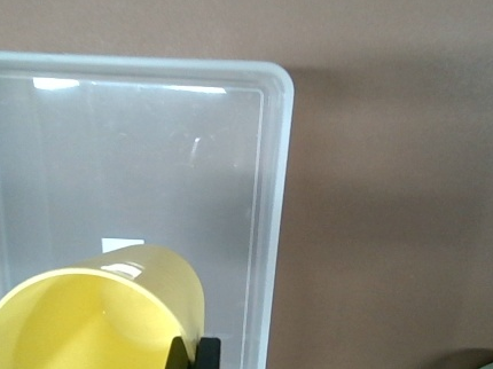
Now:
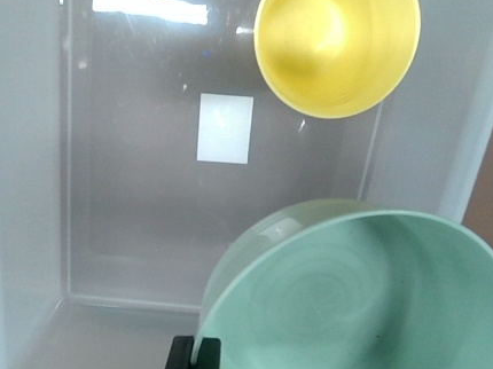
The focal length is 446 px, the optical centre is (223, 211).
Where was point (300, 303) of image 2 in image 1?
out of view
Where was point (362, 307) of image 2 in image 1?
out of view
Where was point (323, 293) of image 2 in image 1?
out of view
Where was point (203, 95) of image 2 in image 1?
[103, 239]
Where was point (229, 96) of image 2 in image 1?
[125, 238]
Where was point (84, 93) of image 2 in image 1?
[14, 239]
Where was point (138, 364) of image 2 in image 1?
out of view
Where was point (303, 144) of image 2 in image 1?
hidden
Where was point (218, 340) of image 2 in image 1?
on the gripper
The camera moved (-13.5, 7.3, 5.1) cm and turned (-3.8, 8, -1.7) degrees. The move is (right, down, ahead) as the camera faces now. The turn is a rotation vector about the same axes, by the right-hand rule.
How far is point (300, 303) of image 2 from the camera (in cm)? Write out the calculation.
In image 1: out of view, so can't triangulate
Depth by eye ≈ 20.2 cm
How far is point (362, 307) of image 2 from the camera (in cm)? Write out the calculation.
In image 1: out of view, so can't triangulate
Depth by eye ≈ 20.4 cm
